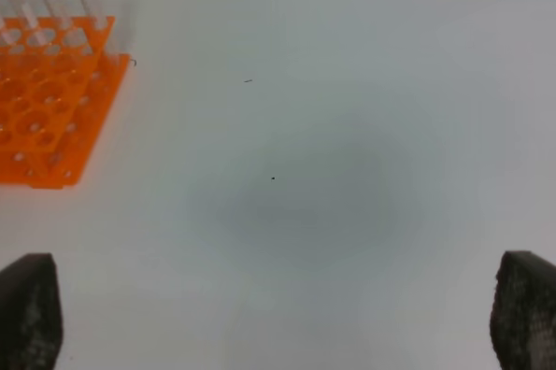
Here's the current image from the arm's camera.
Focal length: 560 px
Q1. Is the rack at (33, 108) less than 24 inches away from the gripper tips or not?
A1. Yes

